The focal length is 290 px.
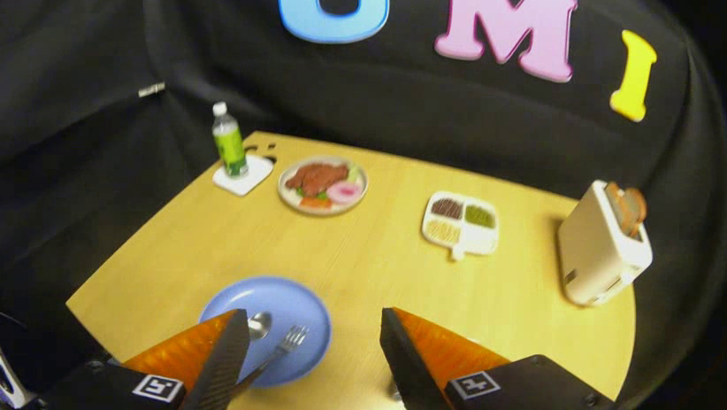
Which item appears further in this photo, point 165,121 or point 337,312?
point 165,121

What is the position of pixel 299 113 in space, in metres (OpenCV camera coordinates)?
(-0.186, -0.316, 0.819)

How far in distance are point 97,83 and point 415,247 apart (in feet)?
3.373

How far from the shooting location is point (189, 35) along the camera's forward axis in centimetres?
65.5

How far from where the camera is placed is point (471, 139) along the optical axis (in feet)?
2.393

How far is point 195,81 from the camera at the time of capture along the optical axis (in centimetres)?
77.0

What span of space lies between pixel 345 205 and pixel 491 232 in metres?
0.312

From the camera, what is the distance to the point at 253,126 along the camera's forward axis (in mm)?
897

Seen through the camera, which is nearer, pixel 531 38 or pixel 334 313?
pixel 334 313

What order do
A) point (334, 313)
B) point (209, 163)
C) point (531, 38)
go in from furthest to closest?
point (209, 163)
point (531, 38)
point (334, 313)

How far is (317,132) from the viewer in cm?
85.5

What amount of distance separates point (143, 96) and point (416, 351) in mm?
1077

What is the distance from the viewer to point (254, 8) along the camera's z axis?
57.0 centimetres

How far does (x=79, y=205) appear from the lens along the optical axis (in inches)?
23.28

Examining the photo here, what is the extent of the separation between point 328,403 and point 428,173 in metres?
0.635

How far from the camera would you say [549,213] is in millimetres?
615

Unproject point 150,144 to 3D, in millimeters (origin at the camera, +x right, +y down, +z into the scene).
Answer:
(-736, -247, 798)

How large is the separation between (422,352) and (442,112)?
2.333 ft

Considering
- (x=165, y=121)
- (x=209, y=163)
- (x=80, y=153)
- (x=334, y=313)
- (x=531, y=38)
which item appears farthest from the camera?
(x=209, y=163)

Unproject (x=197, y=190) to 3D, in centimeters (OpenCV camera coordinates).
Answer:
(-42.7, -4.2, 66.3)

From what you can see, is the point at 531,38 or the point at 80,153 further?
the point at 80,153

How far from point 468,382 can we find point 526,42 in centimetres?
73.4

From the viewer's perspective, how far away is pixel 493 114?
65.8 centimetres
